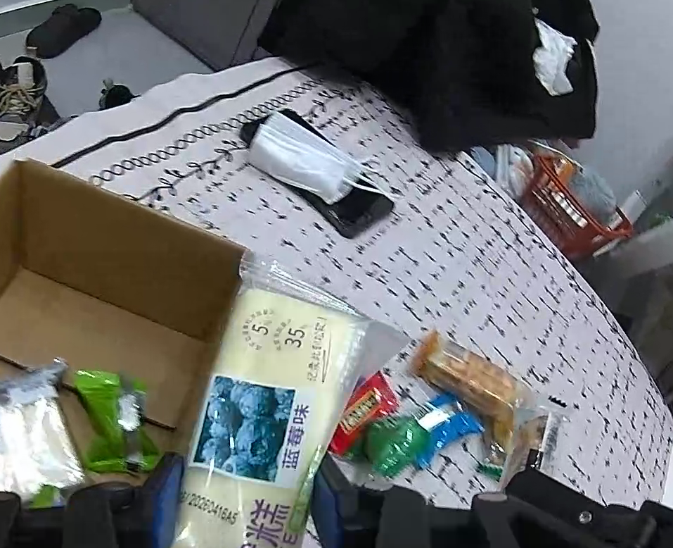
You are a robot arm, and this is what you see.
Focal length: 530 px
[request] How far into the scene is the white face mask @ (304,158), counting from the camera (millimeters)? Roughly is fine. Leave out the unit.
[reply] 442
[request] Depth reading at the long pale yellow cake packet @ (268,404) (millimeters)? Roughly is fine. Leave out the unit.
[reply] 137
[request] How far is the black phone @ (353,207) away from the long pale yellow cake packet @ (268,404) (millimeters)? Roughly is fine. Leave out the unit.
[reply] 348
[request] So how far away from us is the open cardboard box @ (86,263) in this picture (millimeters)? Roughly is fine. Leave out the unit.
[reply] 296
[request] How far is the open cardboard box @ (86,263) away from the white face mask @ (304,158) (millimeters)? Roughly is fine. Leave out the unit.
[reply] 214
